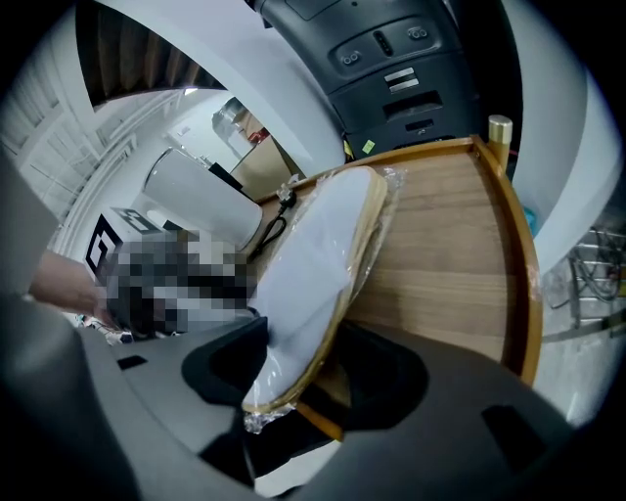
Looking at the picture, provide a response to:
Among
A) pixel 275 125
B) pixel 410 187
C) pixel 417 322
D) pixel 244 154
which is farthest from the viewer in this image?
pixel 244 154

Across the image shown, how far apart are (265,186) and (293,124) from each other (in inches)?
13.71

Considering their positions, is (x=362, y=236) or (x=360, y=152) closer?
(x=362, y=236)

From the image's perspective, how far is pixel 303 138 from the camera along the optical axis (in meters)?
0.53

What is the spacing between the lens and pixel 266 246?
268 millimetres

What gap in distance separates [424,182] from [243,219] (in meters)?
0.33

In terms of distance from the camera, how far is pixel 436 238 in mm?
99

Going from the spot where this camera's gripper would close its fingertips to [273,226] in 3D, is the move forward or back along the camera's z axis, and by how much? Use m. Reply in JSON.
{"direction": "forward", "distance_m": 0.173}

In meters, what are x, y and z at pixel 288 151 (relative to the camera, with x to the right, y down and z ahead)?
(-0.078, -0.432, 0.573)

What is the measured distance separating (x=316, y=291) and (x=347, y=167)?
18.5cm

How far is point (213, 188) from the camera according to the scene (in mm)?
267

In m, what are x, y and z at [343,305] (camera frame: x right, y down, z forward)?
(0.024, 0.036, 0.091)

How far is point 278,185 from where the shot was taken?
70.2cm

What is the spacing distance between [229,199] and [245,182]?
2.027 ft

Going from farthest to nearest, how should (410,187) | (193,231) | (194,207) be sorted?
(193,231) → (194,207) → (410,187)

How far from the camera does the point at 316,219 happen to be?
131 millimetres

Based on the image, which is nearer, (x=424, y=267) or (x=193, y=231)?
(x=424, y=267)

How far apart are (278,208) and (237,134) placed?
1246 mm

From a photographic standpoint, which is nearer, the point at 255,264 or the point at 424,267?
the point at 424,267

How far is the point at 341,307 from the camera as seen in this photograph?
0.09 metres

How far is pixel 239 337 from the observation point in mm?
65

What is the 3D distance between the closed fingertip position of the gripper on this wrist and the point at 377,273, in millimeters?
77

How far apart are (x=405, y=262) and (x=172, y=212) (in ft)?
1.24

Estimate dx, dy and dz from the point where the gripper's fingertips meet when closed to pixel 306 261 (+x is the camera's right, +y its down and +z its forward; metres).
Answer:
(0.007, -0.044, 0.009)

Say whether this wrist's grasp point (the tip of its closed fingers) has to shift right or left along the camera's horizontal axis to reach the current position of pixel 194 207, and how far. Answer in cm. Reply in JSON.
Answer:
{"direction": "left", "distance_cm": 21.5}

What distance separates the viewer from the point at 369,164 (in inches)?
7.05

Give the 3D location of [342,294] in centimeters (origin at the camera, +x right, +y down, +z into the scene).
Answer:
(2.4, 2.8, 9.2)
